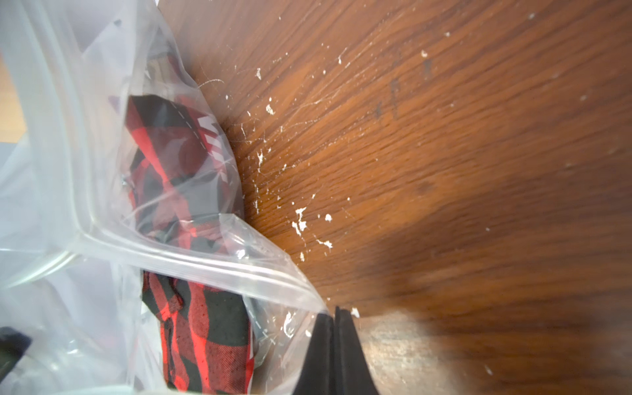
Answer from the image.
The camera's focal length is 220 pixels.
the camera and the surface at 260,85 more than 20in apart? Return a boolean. False
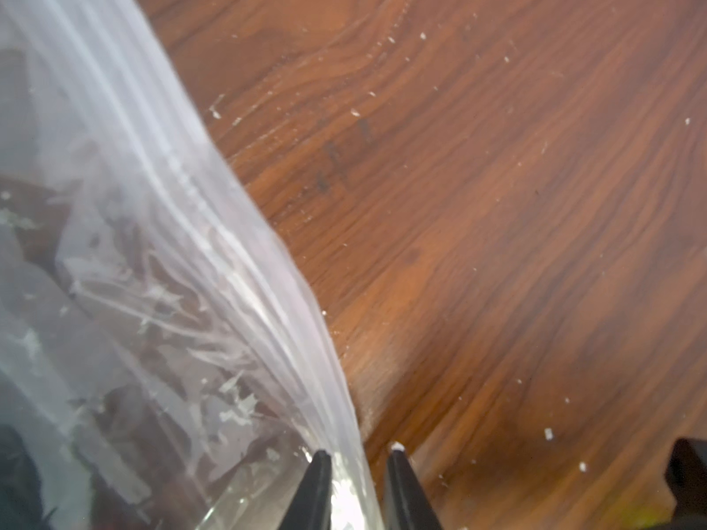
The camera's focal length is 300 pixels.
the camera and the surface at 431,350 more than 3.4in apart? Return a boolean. True
